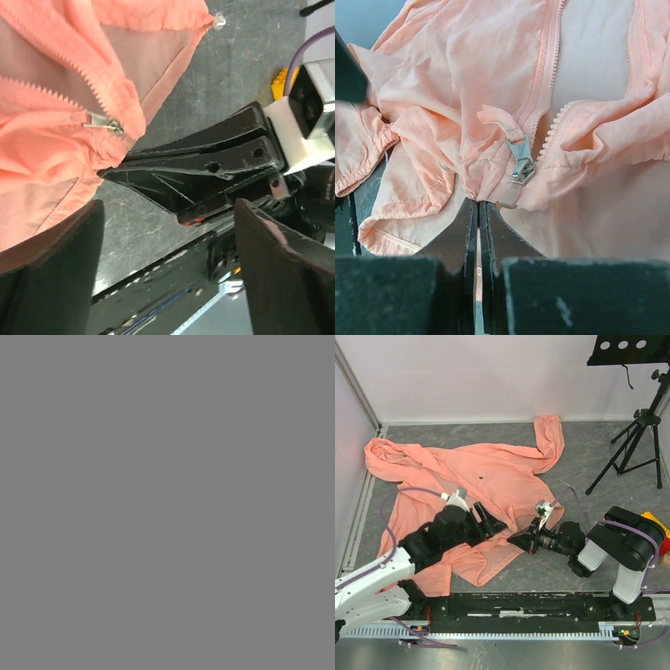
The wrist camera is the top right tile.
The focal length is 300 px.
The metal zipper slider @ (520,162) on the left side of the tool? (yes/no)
No

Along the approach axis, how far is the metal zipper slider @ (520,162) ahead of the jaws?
Counting only the direction the gripper points, the metal zipper slider @ (520,162) is ahead of the jaw tips by 0.7 centimeters.

